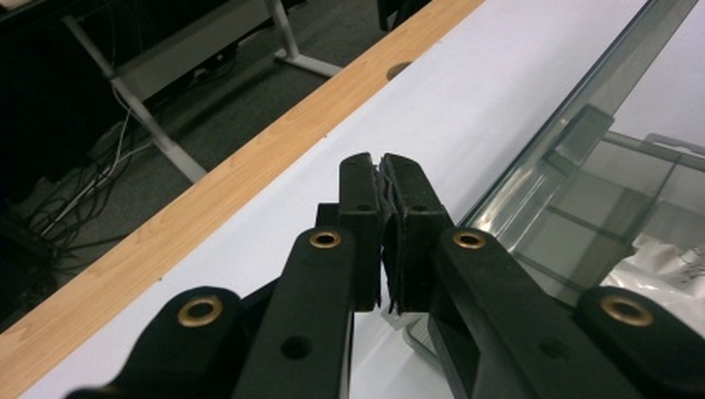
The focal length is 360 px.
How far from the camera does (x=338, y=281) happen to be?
0.212ft

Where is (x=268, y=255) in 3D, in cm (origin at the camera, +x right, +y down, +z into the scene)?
(-6.6, 4.6, 29.1)

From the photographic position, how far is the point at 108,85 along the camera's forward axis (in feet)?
5.16

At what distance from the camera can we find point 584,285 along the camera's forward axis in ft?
0.72

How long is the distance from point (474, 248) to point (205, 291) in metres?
0.05

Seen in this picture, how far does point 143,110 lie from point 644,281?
1.58m

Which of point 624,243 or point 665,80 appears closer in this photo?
point 624,243

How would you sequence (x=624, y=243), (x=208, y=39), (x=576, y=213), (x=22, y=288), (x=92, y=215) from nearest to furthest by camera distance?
(x=624, y=243)
(x=576, y=213)
(x=22, y=288)
(x=92, y=215)
(x=208, y=39)

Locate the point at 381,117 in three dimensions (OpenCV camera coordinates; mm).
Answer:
(32, -84, 371)

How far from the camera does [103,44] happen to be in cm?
139.0

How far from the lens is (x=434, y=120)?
0.35 metres

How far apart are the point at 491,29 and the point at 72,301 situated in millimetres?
535

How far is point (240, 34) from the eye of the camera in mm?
1619

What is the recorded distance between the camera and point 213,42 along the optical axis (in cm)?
154.4

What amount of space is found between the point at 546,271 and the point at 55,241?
1680mm

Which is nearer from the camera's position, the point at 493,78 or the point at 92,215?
the point at 493,78

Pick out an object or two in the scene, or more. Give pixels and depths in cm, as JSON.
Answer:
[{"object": "bag", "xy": [665, 276], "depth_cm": 18.2}]

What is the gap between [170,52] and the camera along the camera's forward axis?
4.681 feet
